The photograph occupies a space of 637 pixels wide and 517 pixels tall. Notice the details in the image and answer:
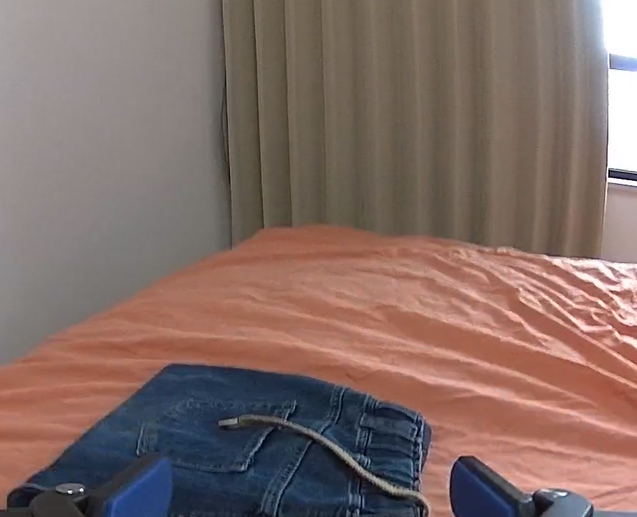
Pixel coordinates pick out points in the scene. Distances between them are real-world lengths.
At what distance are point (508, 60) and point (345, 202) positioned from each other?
30.97 inches

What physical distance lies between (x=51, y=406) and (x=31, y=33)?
3.294ft

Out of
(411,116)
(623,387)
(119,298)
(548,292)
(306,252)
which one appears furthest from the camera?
(411,116)

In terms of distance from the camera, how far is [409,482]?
41.8cm

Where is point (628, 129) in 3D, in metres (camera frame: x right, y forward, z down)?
(1.168, 1.757, -0.529)

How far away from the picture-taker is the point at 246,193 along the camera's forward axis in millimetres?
2095

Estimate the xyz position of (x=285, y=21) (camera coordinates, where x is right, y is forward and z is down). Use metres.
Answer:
(-0.121, 1.906, -0.911)

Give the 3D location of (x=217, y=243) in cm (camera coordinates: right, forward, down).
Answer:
(-39.0, 205.2, -6.2)

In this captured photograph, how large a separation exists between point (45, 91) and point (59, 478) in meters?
1.09

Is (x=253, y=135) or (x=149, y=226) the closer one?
(x=149, y=226)

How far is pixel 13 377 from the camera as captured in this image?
2.030 ft

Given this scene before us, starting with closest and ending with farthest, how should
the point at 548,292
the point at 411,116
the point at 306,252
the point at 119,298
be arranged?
the point at 548,292, the point at 306,252, the point at 119,298, the point at 411,116

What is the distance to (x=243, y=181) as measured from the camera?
6.860 ft

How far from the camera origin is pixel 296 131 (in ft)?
6.54

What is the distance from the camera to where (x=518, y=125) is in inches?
66.73

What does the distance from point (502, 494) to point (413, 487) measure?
0.34m

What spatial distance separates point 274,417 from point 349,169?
1544 millimetres

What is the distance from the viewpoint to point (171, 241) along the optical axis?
1766mm

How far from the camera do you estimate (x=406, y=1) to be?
1.70m

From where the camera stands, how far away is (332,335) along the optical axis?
772mm

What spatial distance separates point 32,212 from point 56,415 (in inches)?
31.89

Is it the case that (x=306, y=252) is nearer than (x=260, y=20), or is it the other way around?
(x=306, y=252)
